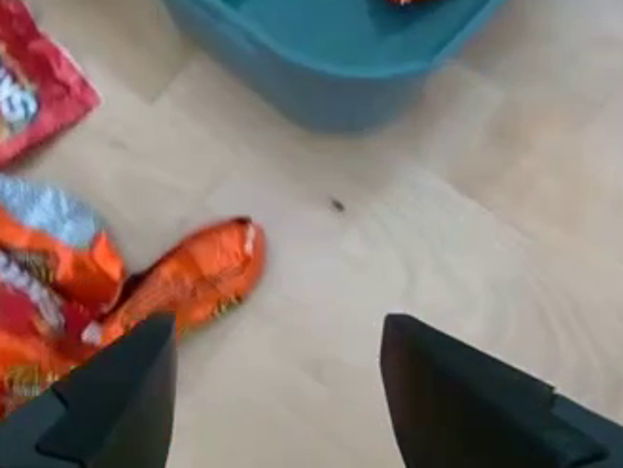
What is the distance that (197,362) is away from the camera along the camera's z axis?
0.234 metres

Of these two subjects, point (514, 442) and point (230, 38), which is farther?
point (230, 38)

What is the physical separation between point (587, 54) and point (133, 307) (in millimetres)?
212

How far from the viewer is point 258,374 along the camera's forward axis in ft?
0.766

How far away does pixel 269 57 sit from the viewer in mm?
193

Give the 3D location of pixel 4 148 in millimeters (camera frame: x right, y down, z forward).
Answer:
(-130, -36, 243)

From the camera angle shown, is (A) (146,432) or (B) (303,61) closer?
(A) (146,432)

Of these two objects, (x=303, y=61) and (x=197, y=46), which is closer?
(x=303, y=61)

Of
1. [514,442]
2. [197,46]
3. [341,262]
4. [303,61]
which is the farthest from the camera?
[197,46]

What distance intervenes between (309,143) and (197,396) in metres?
0.112

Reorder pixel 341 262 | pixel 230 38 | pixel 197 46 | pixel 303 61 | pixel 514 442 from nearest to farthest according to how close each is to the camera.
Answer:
pixel 514 442 → pixel 303 61 → pixel 230 38 → pixel 341 262 → pixel 197 46

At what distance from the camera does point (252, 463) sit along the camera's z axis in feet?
0.739

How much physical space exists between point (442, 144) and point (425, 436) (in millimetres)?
184

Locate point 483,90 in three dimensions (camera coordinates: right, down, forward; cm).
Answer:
(7.0, -6.0, 26.5)

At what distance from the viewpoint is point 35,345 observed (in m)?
0.212

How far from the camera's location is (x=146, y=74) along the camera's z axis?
0.265 metres

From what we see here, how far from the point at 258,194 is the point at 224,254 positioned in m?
0.034

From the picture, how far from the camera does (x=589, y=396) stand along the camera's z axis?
235 millimetres

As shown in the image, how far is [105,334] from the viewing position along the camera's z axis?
0.688ft

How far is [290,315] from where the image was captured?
23.9 centimetres

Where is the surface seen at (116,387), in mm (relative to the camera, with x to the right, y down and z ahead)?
(-23, 18, 71)

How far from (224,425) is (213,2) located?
5.88 inches

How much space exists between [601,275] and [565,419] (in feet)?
0.628
